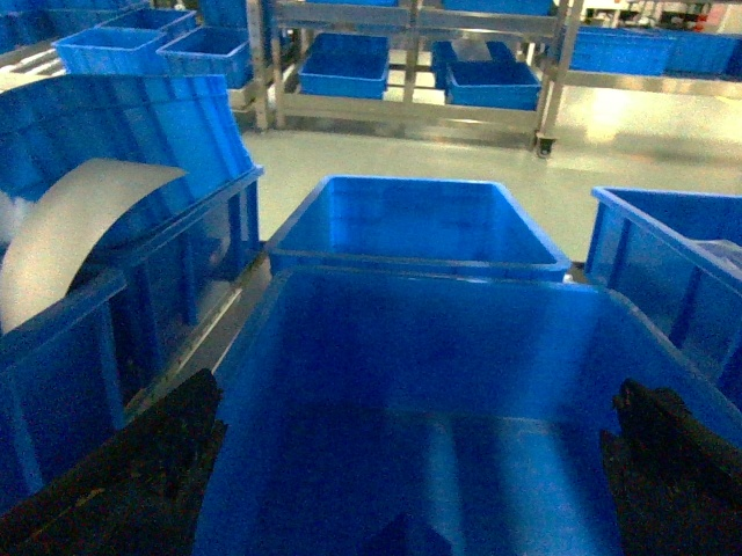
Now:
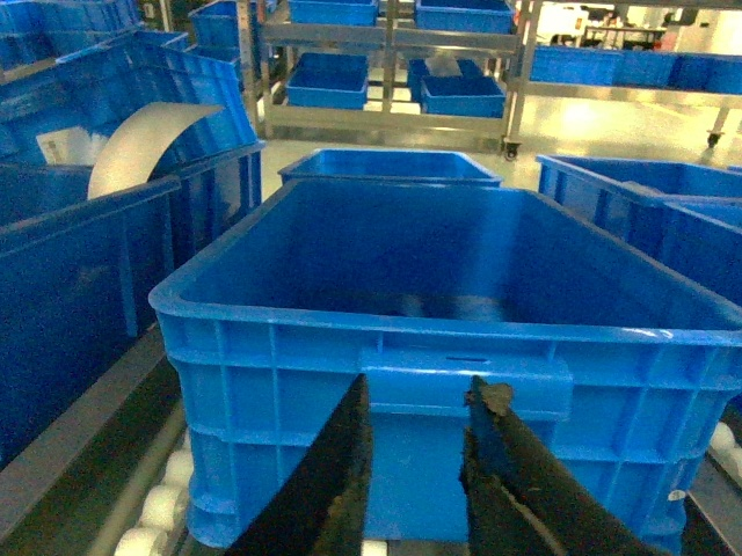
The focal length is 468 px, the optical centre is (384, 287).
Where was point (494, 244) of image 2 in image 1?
[556, 359]
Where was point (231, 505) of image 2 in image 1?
out of view
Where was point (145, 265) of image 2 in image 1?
[68, 411]
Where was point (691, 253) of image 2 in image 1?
out of view
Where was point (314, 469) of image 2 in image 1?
on the gripper
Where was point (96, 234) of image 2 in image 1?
out of view
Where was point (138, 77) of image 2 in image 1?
[67, 124]
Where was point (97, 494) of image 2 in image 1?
out of view
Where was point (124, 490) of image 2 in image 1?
out of view
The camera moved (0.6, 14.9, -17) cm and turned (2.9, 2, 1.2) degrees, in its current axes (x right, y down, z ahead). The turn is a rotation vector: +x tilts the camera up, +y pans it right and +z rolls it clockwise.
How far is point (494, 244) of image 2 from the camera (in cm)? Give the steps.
Match in image 1: (556, 359)
Lens distortion: small
Corrected for the turn = (556, 359) rotated by (-2.9, -2, -1.2) degrees = (541, 379)
Shift in y = 379 − 244 = 135 px
Pixels from centre = 379 − 287 = 92 px
Depth = (focal length × move down − pixels from centre × move ahead) / shift = (468 × 14.9 − 92 × (-17)) / 135 = (6973.2 − (-1564)) / 135 = 8537.2 / 135 = 63.2 cm
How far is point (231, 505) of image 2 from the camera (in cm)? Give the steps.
Match in image 1: out of view, so can't triangulate
Depth by eye ≈ 27.2 cm
